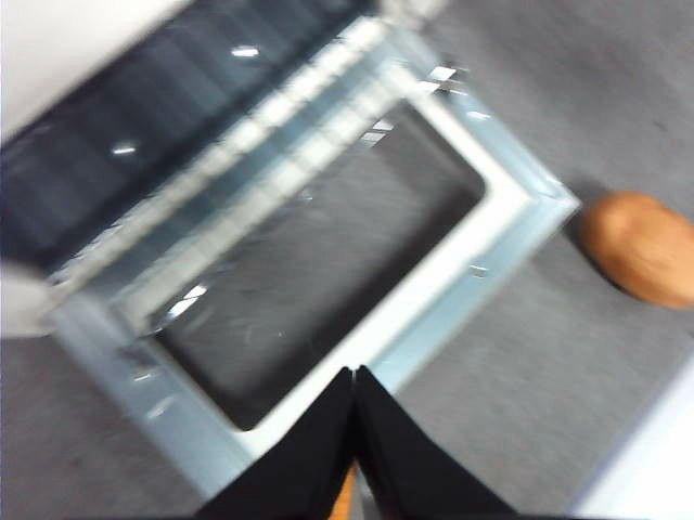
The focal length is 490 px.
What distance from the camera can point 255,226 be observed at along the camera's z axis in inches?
13.55

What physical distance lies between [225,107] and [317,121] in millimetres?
63

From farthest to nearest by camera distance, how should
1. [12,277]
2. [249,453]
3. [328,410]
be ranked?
[249,453]
[12,277]
[328,410]

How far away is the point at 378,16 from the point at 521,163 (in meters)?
0.14

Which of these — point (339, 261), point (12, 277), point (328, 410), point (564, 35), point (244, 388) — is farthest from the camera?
point (564, 35)

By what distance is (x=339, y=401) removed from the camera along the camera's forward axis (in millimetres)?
101

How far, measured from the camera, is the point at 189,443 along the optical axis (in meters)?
0.28

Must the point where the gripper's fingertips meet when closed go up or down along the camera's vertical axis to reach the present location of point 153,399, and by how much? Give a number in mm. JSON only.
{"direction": "down", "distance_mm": 50}

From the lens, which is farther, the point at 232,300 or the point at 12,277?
the point at 232,300

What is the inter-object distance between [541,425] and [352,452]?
284 mm

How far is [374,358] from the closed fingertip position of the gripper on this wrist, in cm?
17.8

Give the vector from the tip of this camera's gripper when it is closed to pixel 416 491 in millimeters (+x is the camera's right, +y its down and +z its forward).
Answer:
(8, 3, -54)

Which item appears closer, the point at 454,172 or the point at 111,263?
the point at 111,263

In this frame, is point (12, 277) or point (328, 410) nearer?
point (328, 410)

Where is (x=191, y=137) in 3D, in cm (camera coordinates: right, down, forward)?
(-10.6, -8.0, 32.0)

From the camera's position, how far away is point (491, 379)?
35.0cm

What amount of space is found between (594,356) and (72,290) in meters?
0.35

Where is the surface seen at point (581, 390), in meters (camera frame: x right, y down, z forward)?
(0.163, 0.094, 0.358)

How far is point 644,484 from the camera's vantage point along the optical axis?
35.2cm

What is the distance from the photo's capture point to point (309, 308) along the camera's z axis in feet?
1.12

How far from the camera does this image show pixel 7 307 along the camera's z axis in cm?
23.4

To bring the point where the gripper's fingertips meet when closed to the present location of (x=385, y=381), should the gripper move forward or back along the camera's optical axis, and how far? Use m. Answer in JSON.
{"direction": "forward", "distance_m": 0.173}

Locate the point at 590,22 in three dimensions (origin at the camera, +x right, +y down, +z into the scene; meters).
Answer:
(0.192, -0.196, 0.405)

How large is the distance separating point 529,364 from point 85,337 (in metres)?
0.30

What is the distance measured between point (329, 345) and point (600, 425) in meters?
0.20

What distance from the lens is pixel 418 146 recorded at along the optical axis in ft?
1.21

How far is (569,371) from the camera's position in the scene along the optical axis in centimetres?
35.9
